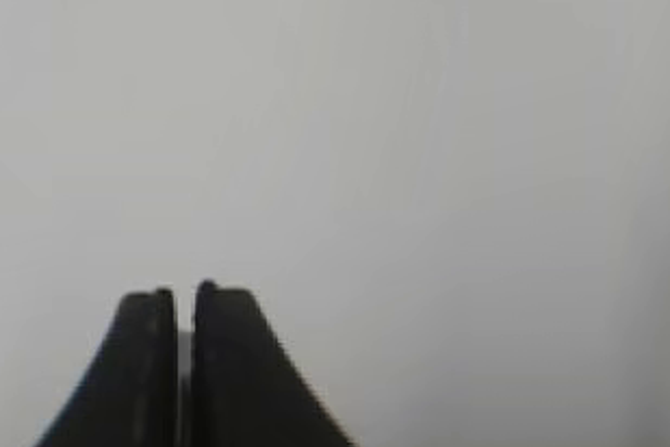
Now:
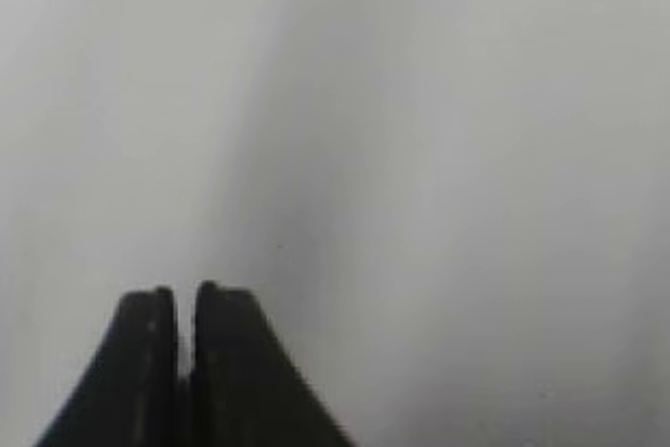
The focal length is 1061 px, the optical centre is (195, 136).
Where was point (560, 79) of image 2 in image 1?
[523, 52]
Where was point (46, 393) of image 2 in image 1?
[25, 403]
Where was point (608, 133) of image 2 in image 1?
[574, 106]
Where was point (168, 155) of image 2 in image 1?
[135, 152]
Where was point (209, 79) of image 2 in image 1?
[172, 72]
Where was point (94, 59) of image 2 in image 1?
[57, 58]
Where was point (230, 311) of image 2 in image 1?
on the gripper
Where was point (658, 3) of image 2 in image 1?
out of view
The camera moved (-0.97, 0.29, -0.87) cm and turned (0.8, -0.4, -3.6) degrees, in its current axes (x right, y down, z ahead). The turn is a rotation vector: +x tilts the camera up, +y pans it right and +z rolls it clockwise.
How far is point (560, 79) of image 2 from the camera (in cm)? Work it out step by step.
In image 1: (523, 52)
Lens distortion: small
Corrected for the turn = (523, 52) rotated by (-0.8, 0.4, 3.6) degrees = (535, 88)
Disparity in x = 535 − 560 = -25 px
Pixels from centre = 535 − 195 = 340 px
Depth = (focal length × move right − pixels from centre × move ahead) / disparity = (1061 × (-0.97) − 340 × (-0.87)) / (-25) = (-1029.17 − (-295.8)) / (-25) = -733.37 / (-25) = 29.3 cm
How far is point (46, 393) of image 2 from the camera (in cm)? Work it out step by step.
In image 1: (25, 403)
Lens distortion: small
Corrected for the turn = (25, 403) rotated by (-0.8, 0.4, 3.6) degrees = (15, 407)
Disparity in x = 15 − 46 = -31 px
Pixels from centre = 15 − 195 = -180 px
Depth = (focal length × move right − pixels from centre × move ahead) / disparity = (1061 × (-0.97) − (-180) × (-0.87)) / (-31) = (-1029.17 − 156.6) / (-31) = -1185.77 / (-31) = 38.3 cm
